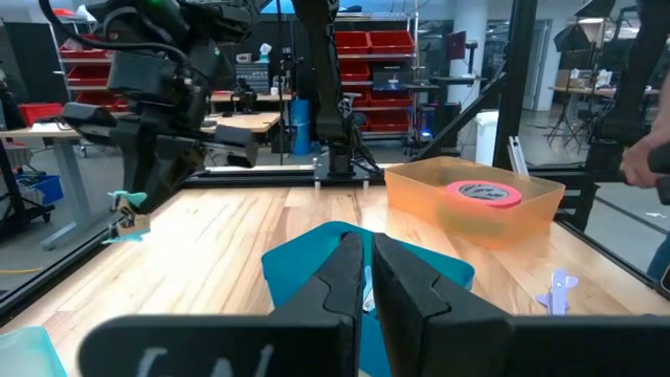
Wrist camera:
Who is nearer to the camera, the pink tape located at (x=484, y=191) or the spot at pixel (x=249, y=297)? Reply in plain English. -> Of the pink tape located at (x=484, y=191) and the spot at pixel (x=249, y=297), nearest the camera position is the spot at pixel (x=249, y=297).
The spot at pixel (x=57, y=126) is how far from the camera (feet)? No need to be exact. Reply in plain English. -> By my estimate, the spot at pixel (x=57, y=126) is 7ft from the camera.
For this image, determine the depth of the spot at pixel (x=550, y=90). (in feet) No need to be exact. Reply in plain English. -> The spot at pixel (x=550, y=90) sits 14ft from the camera.
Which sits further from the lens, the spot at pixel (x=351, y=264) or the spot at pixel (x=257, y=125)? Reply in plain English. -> When the spot at pixel (x=257, y=125) and the spot at pixel (x=351, y=264) are compared by camera distance, the farther is the spot at pixel (x=257, y=125).
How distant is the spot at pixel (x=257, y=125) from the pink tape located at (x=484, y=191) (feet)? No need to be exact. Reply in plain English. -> In the real scene, the pink tape located at (x=484, y=191) and the spot at pixel (x=257, y=125) are separated by 6ft, point to point.
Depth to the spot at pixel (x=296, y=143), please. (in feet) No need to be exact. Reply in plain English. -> From the viewpoint of this photo, the spot at pixel (x=296, y=143) is 12ft away.
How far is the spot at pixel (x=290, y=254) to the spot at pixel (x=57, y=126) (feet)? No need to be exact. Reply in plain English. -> The spot at pixel (x=57, y=126) lies at a distance from the spot at pixel (x=290, y=254) of about 8ft.
